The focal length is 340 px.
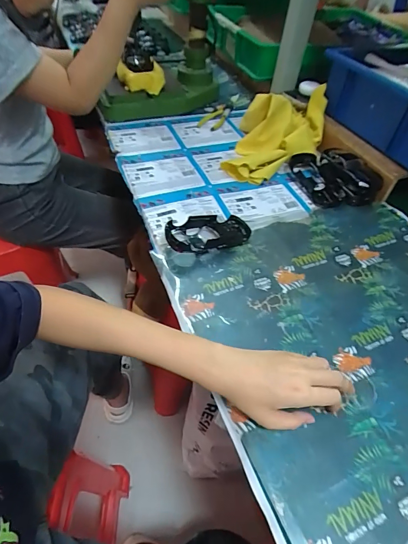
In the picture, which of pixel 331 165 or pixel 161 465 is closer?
pixel 331 165

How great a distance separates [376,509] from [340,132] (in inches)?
25.36

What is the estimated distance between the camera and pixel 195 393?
30.82 inches

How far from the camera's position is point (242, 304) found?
17.58 inches

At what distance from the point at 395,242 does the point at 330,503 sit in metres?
0.42

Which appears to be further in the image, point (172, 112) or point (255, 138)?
point (172, 112)

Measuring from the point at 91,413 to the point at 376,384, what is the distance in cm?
89.1

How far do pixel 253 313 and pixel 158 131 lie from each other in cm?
53.1

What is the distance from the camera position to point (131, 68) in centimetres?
78.2

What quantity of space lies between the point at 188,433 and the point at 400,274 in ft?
2.32

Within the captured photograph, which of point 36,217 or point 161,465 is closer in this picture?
point 36,217

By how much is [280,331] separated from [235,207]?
0.26 metres

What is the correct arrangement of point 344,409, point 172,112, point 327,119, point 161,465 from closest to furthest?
point 344,409 → point 327,119 → point 172,112 → point 161,465

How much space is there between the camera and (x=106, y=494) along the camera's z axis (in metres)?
0.75

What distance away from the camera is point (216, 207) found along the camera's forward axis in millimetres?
583

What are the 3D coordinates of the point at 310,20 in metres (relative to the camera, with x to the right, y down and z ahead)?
(0.257, -0.611, 0.812)

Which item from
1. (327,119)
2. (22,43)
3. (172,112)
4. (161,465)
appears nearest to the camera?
(22,43)

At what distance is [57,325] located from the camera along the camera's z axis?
13.82 inches

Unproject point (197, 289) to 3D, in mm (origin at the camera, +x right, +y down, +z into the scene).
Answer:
(-9, 24, 461)

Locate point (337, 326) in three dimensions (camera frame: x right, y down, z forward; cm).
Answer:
(17.5, 7.2, 43.9)

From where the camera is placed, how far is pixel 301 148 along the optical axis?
71.6 cm

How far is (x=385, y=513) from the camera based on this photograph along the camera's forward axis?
30.8 centimetres

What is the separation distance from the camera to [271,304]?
1.484 feet
